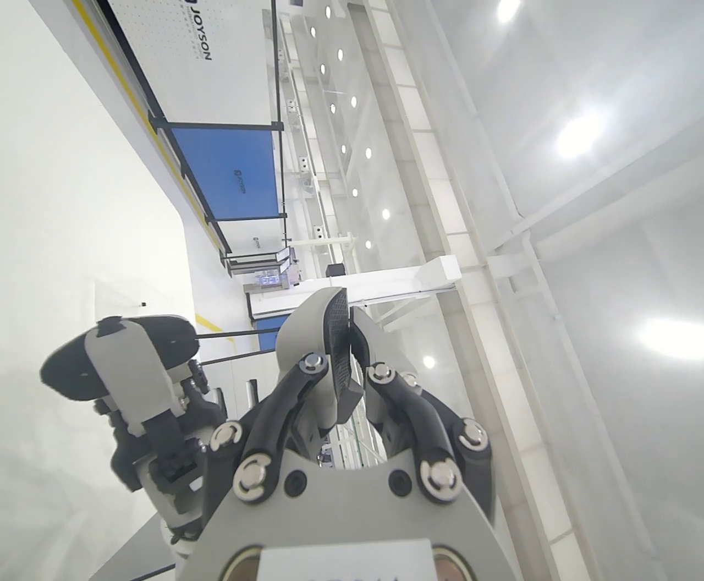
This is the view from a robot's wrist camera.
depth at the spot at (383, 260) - 5.5 metres
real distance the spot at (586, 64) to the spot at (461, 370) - 3.9 metres
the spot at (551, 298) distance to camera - 2.9 metres
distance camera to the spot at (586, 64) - 2.3 metres
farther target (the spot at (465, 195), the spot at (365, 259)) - the spot at (365, 259)
